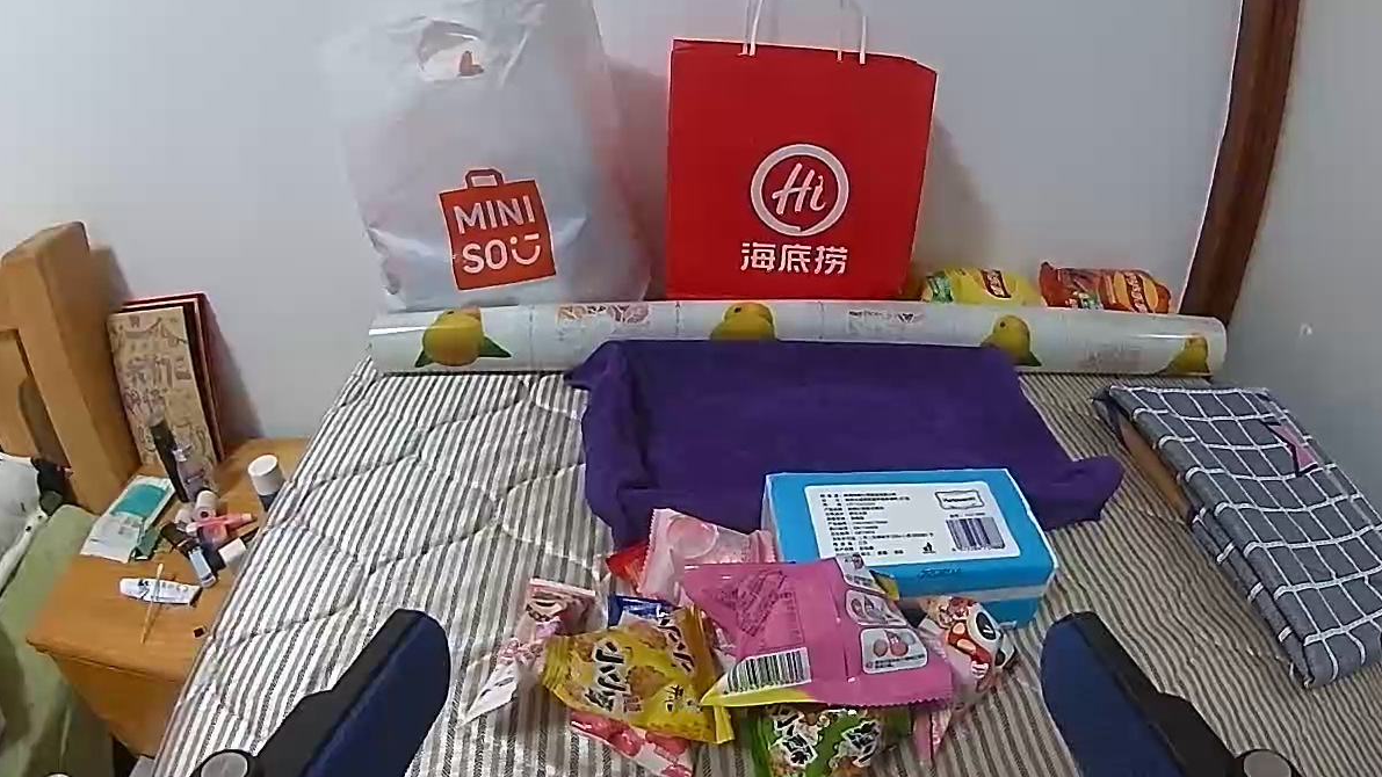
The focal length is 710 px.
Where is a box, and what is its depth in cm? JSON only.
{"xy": [942, 531], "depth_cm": 37.9}
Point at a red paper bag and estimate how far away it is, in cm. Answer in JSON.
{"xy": [794, 150], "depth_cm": 56.7}
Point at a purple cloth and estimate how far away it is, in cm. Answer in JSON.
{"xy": [685, 421], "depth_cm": 55.2}
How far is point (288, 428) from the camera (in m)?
0.78
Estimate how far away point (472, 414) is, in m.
0.55
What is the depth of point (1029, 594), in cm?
37.5
